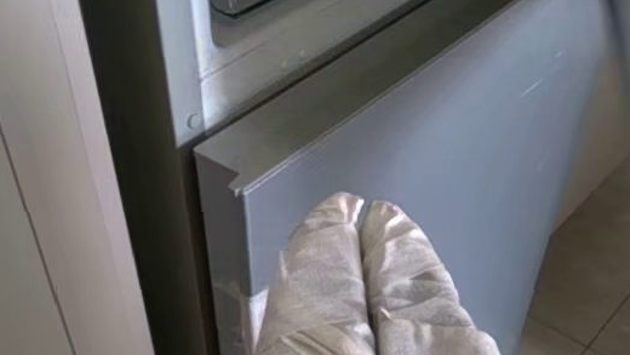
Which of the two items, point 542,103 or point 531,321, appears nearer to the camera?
point 542,103

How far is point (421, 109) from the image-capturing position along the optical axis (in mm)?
653

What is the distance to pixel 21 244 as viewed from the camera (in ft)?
1.592

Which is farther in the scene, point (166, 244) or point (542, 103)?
point (542, 103)

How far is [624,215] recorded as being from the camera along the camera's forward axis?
5.544ft

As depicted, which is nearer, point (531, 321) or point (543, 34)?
point (543, 34)

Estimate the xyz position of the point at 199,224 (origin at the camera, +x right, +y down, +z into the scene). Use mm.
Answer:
(-86, 35, 580)

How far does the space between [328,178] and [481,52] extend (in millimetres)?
210

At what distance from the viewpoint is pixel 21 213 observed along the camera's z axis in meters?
0.475

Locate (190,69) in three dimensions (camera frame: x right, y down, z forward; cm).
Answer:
(-8.1, -6.8, 52.0)

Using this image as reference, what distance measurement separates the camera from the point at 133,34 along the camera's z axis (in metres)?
0.491

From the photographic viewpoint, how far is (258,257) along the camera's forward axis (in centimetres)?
54.7

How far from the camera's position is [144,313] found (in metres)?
0.617

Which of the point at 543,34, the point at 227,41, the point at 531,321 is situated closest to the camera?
the point at 227,41

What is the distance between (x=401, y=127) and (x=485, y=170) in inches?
8.75

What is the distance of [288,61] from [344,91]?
47 millimetres

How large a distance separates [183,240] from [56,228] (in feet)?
0.352

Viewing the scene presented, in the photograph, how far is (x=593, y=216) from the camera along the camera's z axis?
168.4 centimetres

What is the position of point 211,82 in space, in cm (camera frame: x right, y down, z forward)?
(-7.1, -6.2, 54.2)

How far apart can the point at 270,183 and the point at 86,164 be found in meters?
0.118

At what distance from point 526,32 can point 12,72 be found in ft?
1.627

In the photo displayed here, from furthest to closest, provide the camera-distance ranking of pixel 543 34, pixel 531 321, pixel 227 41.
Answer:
pixel 531 321, pixel 543 34, pixel 227 41

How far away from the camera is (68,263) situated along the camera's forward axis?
527 millimetres
